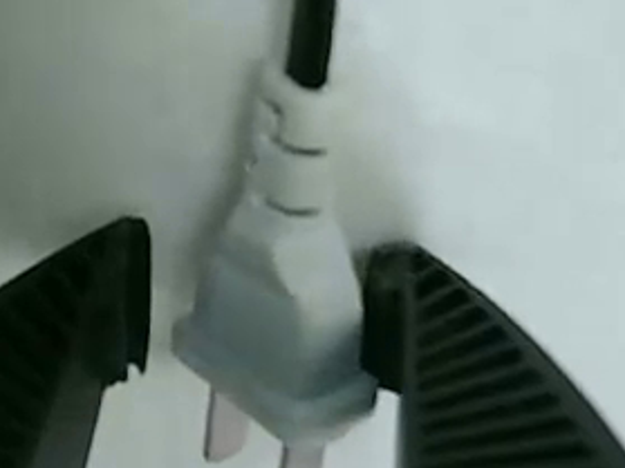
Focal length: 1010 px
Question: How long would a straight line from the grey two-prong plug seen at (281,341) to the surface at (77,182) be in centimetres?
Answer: 3.2 centimetres

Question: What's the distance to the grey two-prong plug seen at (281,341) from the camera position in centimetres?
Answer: 12.5 centimetres

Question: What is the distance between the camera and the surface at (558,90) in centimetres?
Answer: 11.7 centimetres

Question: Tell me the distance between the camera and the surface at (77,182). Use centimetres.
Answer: 12.5 centimetres

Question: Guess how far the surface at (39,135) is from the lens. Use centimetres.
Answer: 12.0 centimetres

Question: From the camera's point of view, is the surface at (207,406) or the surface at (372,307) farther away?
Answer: The surface at (207,406)

